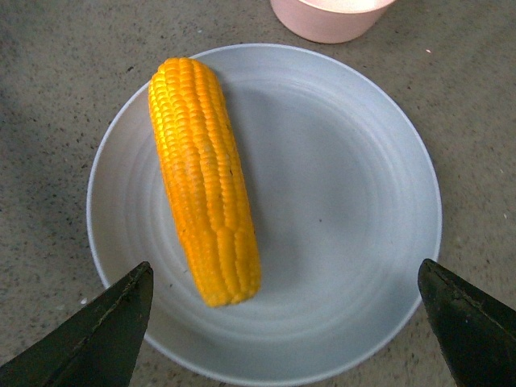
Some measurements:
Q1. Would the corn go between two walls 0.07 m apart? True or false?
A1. true

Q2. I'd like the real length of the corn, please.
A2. around 0.154 m

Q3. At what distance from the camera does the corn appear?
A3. around 0.186 m

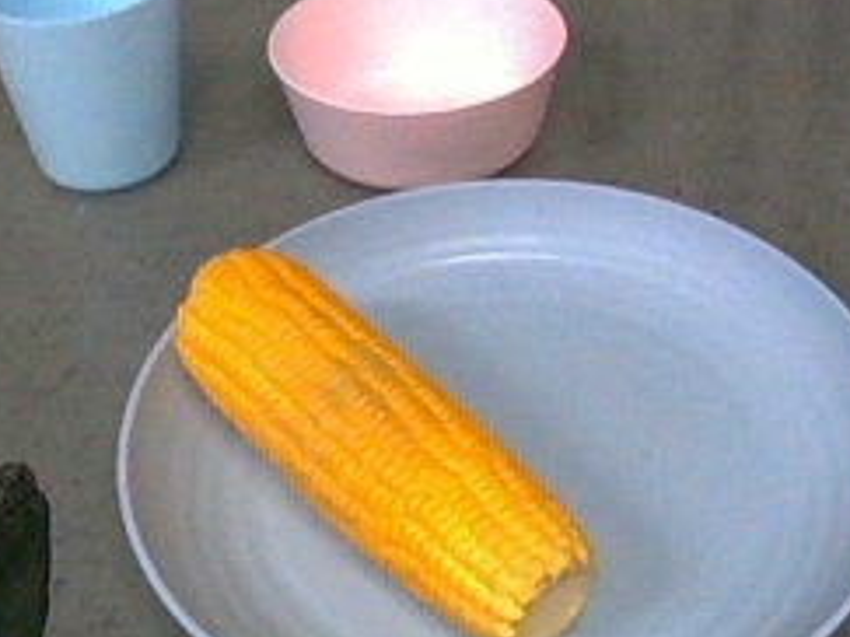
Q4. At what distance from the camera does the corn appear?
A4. around 0.370 m

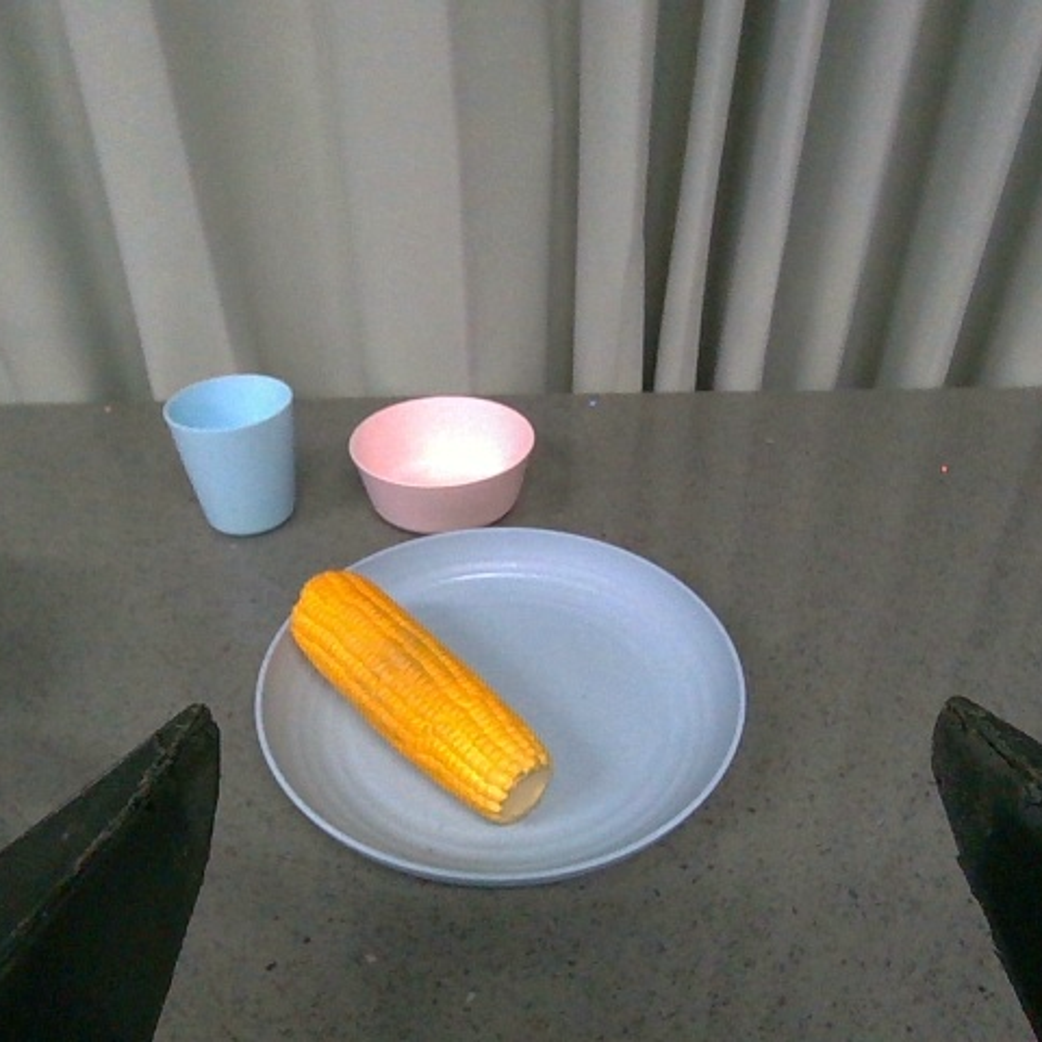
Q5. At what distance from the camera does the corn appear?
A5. around 0.372 m

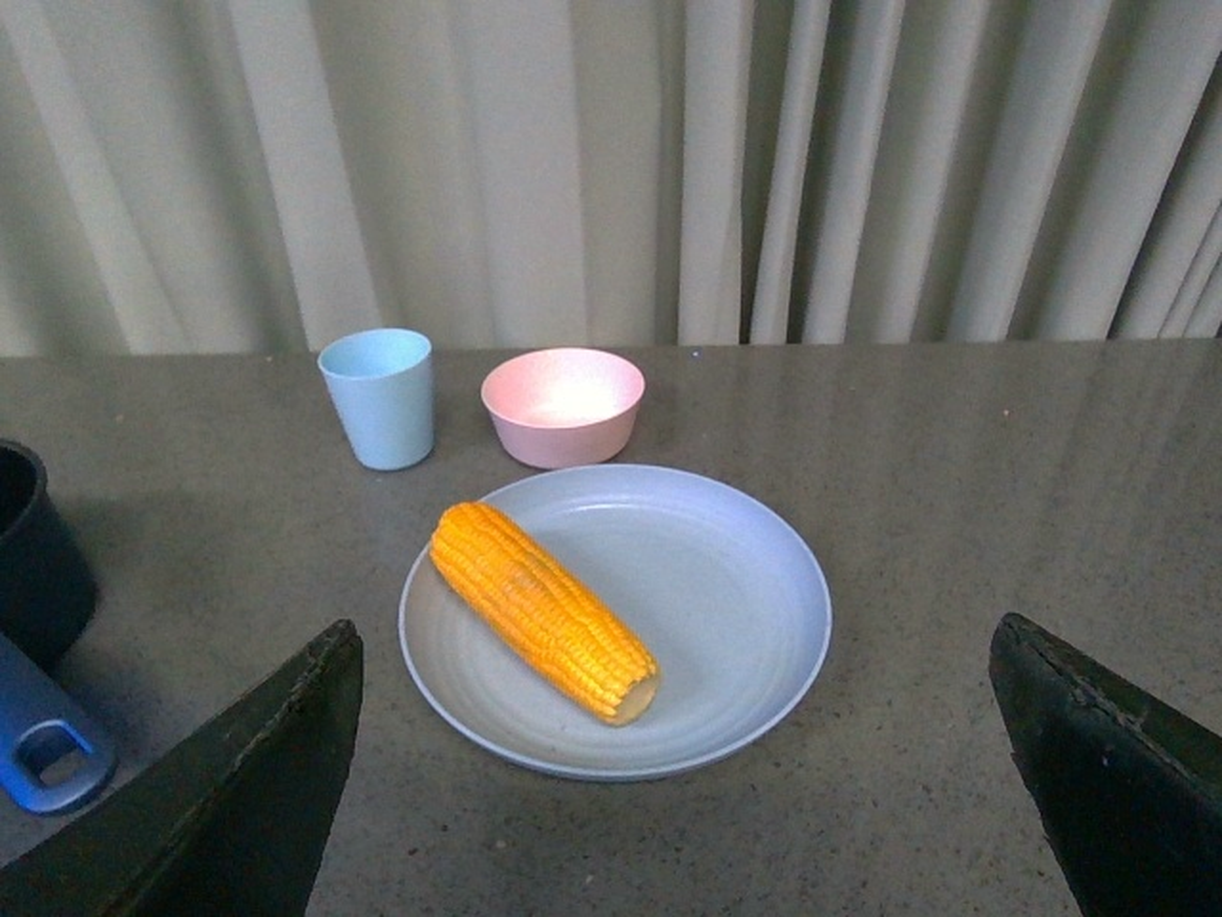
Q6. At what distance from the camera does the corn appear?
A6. around 0.370 m

